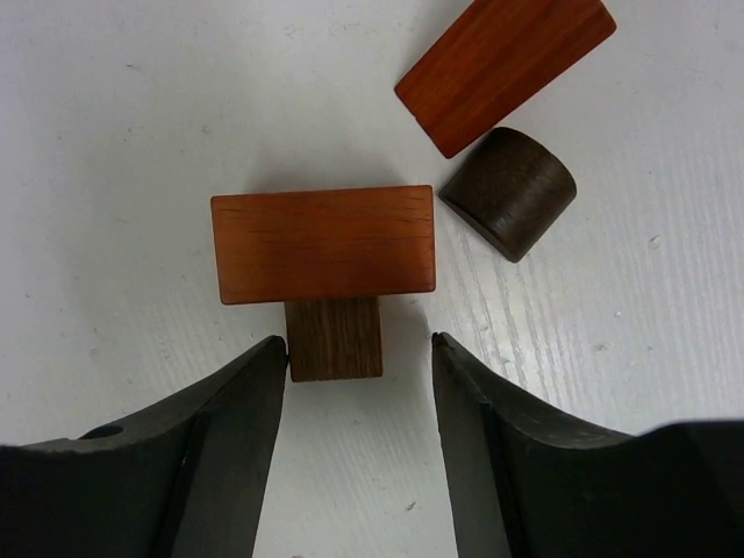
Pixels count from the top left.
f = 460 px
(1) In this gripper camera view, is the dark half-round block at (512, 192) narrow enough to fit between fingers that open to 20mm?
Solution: No.
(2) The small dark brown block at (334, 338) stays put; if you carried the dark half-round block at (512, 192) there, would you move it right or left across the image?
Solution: Left.
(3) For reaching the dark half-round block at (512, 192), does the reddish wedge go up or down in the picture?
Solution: Down.
